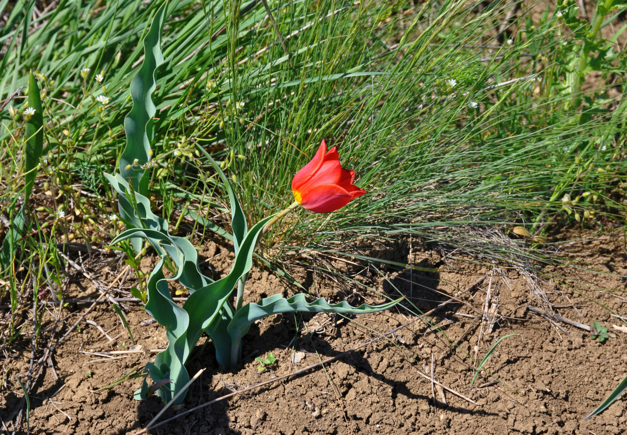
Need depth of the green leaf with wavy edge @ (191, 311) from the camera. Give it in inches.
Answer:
I'd say 19.0 in.
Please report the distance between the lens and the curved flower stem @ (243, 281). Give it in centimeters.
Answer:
Approximately 49.5 cm.
